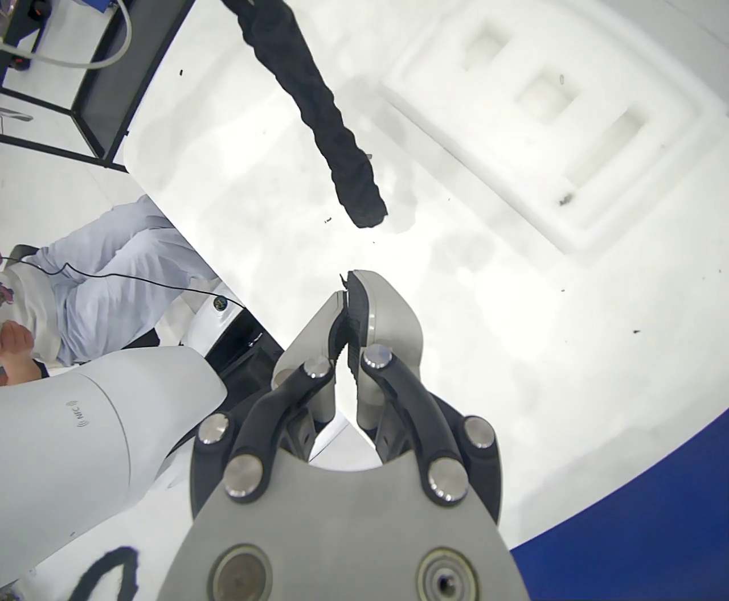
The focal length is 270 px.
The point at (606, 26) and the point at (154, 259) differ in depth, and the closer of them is the point at (606, 26).
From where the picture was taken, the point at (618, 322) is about 0.30 meters away.
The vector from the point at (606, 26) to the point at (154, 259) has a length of 0.93 meters.
